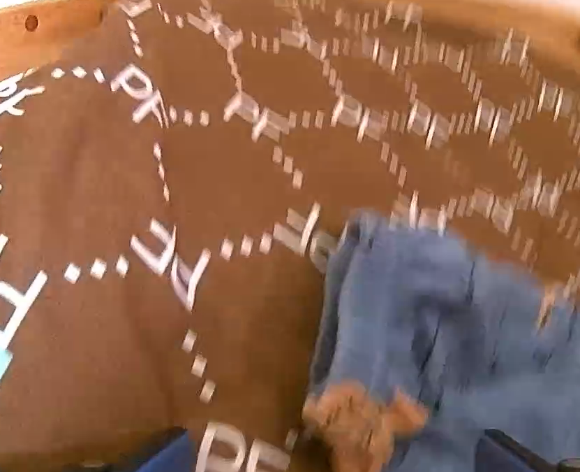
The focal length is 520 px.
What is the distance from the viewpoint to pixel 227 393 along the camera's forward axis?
162 mm

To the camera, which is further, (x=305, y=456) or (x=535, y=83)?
(x=535, y=83)

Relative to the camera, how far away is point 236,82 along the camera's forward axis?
10.00 inches

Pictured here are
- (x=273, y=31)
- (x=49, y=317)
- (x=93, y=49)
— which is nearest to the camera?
(x=49, y=317)

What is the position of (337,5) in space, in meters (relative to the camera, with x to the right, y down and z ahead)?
(0.032, -0.175, 0.367)

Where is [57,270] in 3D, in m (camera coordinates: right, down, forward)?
(-0.069, 0.009, 0.142)

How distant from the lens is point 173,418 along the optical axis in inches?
5.70

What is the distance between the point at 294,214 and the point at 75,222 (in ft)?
0.30

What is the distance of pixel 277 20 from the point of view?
0.31 meters

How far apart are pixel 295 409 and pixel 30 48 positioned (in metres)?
0.32

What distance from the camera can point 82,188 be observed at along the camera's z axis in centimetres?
16.2

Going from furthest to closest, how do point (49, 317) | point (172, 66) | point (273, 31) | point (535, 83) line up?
point (535, 83), point (273, 31), point (172, 66), point (49, 317)

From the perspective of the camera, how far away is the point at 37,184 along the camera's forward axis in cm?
15.1

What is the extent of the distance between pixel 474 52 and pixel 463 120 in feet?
0.27

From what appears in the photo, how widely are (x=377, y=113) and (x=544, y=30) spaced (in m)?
0.23

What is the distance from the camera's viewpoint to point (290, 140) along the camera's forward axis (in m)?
0.24

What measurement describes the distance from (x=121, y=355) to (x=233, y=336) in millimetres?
43

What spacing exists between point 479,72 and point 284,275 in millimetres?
263

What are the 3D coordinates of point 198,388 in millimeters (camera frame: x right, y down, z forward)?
(-29, 47, 157)

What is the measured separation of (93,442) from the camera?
123 millimetres

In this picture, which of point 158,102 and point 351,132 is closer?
point 158,102

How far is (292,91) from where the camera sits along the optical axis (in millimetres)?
271
